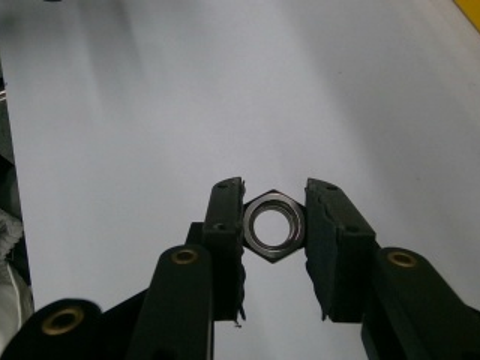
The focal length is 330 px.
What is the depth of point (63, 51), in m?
0.283
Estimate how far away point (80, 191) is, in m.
0.234
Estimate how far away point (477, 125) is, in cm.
20.5
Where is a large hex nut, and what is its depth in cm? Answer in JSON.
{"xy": [273, 201], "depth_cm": 11.2}
